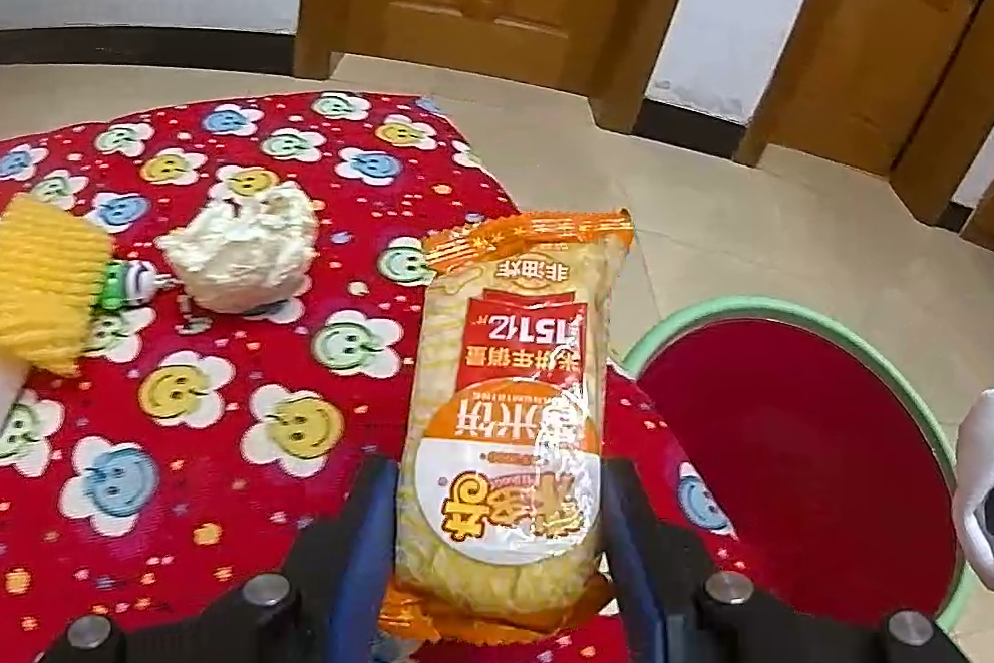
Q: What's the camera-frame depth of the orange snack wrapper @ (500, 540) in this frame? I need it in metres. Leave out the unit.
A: 0.103
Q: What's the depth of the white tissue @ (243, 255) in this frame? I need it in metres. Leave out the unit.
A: 0.213
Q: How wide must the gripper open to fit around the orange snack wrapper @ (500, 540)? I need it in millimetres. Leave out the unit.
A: 37
